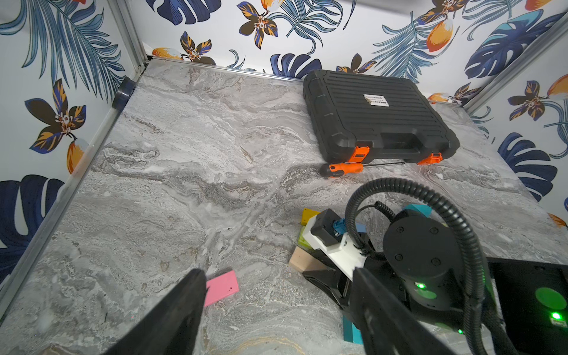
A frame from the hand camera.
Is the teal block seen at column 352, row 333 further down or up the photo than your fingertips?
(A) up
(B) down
(B)

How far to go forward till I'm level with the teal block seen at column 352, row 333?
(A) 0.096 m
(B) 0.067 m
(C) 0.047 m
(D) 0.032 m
(A)

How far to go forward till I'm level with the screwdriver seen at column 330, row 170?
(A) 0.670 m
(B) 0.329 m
(B)

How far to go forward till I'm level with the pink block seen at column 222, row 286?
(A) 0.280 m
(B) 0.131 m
(B)

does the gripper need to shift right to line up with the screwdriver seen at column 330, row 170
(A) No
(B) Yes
(B)

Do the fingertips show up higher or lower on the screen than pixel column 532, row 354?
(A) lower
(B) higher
(B)

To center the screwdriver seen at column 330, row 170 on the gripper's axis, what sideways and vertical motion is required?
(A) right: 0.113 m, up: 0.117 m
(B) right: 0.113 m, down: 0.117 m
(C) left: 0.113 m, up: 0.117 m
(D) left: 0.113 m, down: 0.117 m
(B)

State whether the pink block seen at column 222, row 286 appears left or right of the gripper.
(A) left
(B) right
(A)

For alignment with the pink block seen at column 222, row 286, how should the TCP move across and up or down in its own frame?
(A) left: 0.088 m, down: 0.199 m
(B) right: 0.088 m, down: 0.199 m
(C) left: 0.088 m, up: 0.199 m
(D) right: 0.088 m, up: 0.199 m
(A)

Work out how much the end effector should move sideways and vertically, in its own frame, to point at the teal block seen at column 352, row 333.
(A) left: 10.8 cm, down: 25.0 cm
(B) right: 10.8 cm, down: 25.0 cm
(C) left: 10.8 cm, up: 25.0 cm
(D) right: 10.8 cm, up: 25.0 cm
(B)

